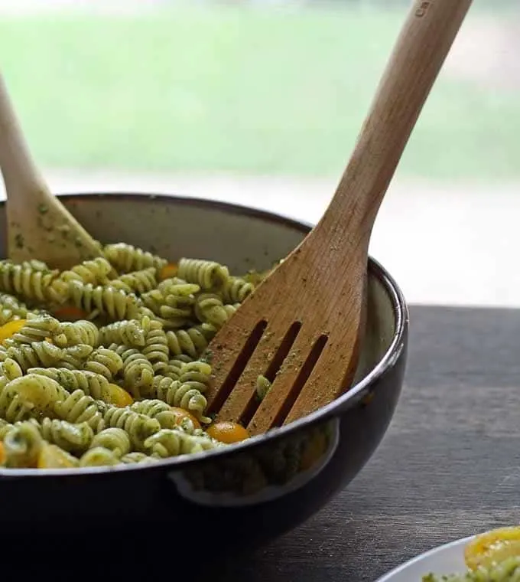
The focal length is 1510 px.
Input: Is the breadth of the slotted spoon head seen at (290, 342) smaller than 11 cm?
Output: Yes.
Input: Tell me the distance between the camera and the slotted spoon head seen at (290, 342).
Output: Approx. 68.4 cm.
